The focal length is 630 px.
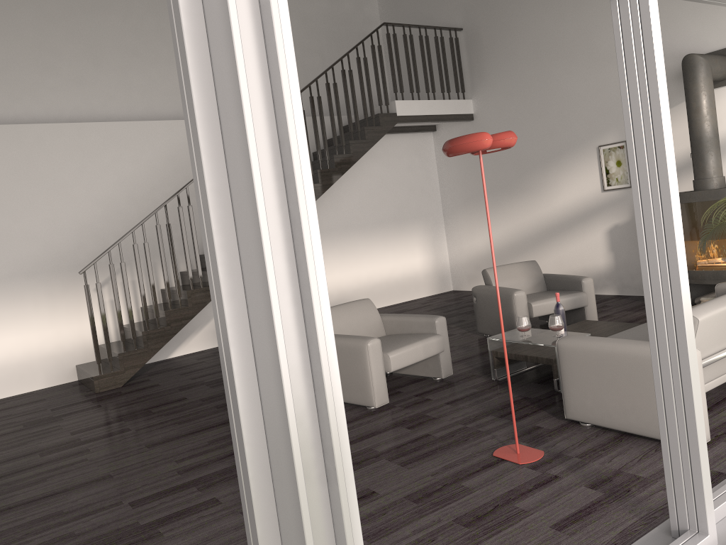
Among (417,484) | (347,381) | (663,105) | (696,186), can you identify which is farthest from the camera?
(696,186)

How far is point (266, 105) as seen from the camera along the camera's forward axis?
139cm

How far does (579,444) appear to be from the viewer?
3.55m

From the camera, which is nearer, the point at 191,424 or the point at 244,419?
the point at 244,419

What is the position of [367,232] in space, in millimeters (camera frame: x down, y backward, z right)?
(-244, -9724, 71)

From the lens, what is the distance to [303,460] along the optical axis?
4.63ft

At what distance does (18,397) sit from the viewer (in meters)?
6.83

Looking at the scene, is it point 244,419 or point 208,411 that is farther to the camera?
point 208,411

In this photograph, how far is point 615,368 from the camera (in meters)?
3.53

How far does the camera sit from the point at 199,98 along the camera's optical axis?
4.56 feet

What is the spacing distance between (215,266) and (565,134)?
7764 mm

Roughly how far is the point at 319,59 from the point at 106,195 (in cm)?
452

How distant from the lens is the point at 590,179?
8160 millimetres

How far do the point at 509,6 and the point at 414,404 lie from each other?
6.40 meters

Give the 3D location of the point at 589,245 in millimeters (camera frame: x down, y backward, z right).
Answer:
(-39, -8320, 3000)

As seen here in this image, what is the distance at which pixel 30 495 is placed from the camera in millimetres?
3918

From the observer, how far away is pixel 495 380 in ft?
16.5

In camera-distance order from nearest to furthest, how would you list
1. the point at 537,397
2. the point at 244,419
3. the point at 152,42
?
the point at 244,419 < the point at 537,397 < the point at 152,42

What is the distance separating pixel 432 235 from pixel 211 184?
9.18 metres

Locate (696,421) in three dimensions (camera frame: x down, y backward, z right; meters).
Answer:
(0.64, -2.34, 1.24)

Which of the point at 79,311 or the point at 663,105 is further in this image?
the point at 79,311

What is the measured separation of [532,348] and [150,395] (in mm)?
3658

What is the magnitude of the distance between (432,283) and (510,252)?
1510mm
